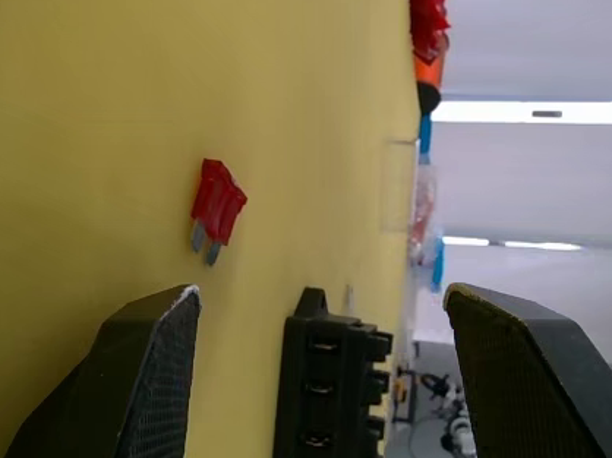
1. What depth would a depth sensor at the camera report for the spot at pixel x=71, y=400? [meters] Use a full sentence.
The distance from the camera to the spot at pixel x=71, y=400 is 0.061 metres.
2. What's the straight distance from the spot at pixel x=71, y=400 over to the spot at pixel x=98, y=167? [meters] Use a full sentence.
The estimated distance from the spot at pixel x=98, y=167 to the spot at pixel x=71, y=400 is 0.042 metres.
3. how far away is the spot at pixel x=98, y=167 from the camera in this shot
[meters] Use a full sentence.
The spot at pixel x=98, y=167 has a depth from the camera of 0.090 metres.
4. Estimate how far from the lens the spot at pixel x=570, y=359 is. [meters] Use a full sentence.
The z-distance from the camera to the spot at pixel x=570, y=359 is 0.068 metres.
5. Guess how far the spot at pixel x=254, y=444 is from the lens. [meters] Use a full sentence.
Along the camera's viewing axis, the spot at pixel x=254, y=444 is 0.174 metres out.
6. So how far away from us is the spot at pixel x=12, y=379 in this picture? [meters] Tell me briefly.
The spot at pixel x=12, y=379 sits 0.073 metres from the camera.
